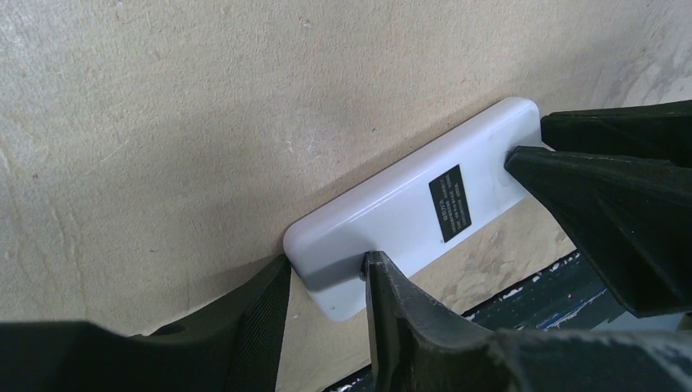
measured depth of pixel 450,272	21 centimeters
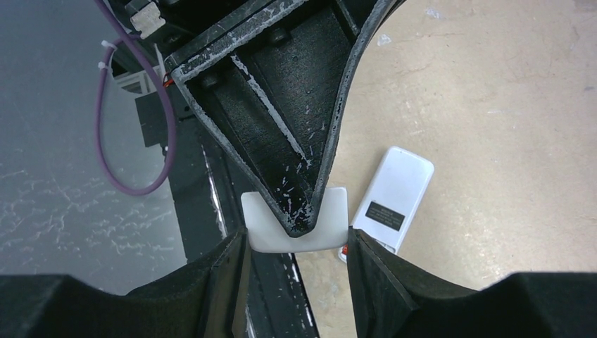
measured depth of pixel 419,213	33 centimeters
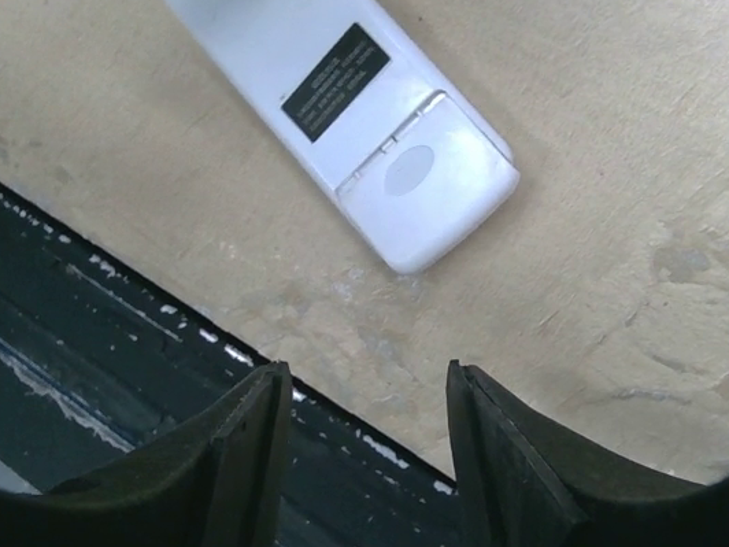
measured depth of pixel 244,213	23 centimeters
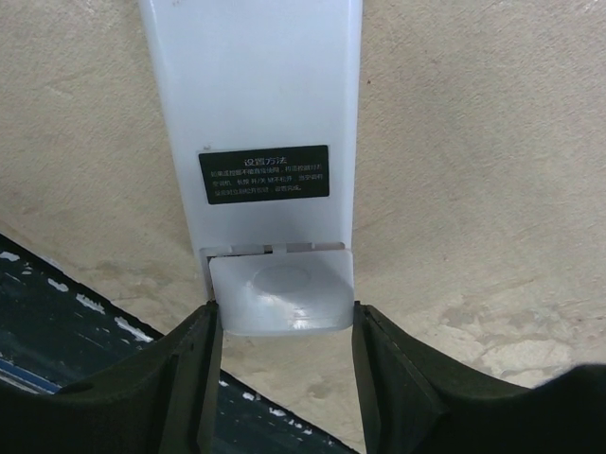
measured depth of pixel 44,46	11 centimeters
